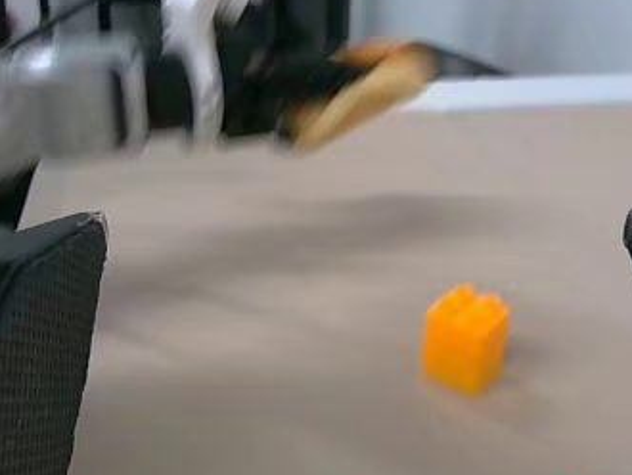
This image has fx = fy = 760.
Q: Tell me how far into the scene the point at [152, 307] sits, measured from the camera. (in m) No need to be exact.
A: 0.42
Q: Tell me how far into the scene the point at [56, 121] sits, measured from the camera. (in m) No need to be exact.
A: 0.36
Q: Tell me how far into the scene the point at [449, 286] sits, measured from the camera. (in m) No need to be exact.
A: 0.45
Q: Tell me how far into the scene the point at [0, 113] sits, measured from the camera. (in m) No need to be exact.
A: 0.35
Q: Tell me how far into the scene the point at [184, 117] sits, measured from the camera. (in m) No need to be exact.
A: 0.39
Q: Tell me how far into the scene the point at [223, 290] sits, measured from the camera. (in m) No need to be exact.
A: 0.43
